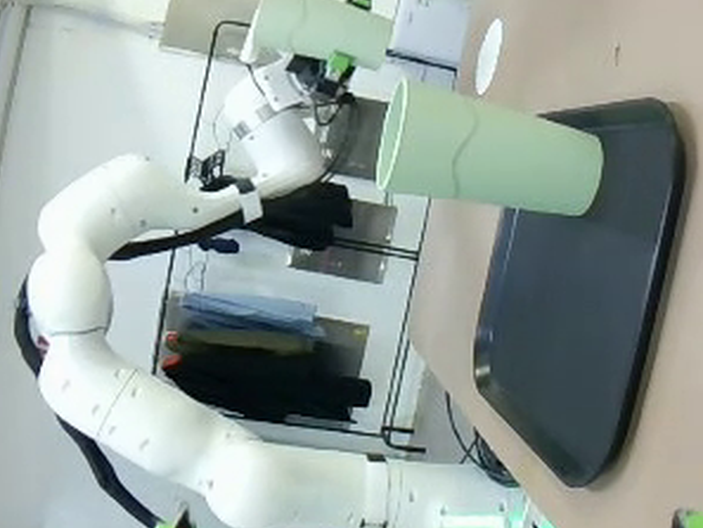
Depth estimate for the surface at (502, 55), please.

About 0.97 metres.

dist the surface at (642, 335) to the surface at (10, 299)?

Estimated: 4.32 metres.

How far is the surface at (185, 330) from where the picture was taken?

Around 4.26 metres.

